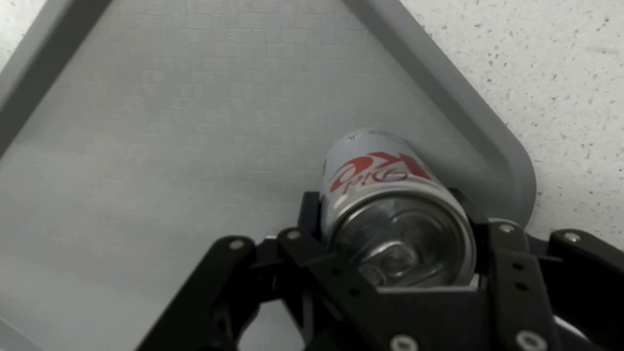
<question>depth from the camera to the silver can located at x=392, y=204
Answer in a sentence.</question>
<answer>I'd estimate 12.8cm.</answer>
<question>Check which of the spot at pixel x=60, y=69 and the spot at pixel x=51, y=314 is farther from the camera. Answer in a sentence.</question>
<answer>The spot at pixel x=51, y=314 lies farther out.</answer>
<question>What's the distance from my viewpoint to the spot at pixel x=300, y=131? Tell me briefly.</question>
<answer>Around 23.9cm.</answer>
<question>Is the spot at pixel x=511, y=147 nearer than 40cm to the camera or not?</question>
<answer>Yes.</answer>
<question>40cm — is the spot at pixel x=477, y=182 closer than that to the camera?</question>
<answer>Yes.</answer>
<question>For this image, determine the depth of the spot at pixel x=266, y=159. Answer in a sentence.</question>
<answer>The spot at pixel x=266, y=159 sits about 24.8cm away.</answer>
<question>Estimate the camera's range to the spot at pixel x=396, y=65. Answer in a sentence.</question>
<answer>I'd say 22.1cm.</answer>
